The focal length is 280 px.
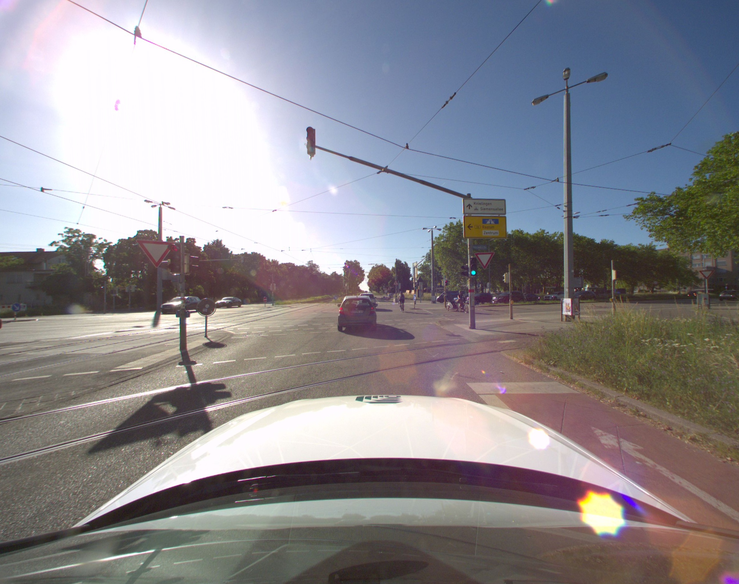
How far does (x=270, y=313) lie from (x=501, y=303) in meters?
24.8

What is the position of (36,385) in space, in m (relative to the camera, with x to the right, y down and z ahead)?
(-6.08, 1.69, 4.97)

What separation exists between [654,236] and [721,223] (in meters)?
9.50

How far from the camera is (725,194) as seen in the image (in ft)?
67.7

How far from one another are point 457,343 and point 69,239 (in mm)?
64605

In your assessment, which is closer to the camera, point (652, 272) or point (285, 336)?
point (285, 336)

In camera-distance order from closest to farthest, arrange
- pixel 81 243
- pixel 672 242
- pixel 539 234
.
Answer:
pixel 672 242 < pixel 81 243 < pixel 539 234

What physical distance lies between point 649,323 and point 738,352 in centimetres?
294

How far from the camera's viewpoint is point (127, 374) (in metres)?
5.76

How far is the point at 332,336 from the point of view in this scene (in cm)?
1076

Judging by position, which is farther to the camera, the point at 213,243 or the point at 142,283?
the point at 213,243

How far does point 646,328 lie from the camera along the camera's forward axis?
22.3ft

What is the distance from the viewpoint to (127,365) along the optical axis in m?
6.44

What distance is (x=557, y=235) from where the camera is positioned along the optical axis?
7247 centimetres

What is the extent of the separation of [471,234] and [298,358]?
904 cm

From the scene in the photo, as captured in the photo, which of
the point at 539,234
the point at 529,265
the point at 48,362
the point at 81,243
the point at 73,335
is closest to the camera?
the point at 48,362

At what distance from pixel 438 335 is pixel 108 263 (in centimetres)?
5826

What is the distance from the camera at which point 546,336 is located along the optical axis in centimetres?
672

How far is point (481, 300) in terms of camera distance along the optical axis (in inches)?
1434

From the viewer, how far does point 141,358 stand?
709 centimetres

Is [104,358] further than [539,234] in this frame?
No

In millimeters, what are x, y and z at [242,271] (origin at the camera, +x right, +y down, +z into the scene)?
(-32077, -4540, 66987)

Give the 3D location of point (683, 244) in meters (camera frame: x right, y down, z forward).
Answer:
(32.20, -4.75, 28.84)
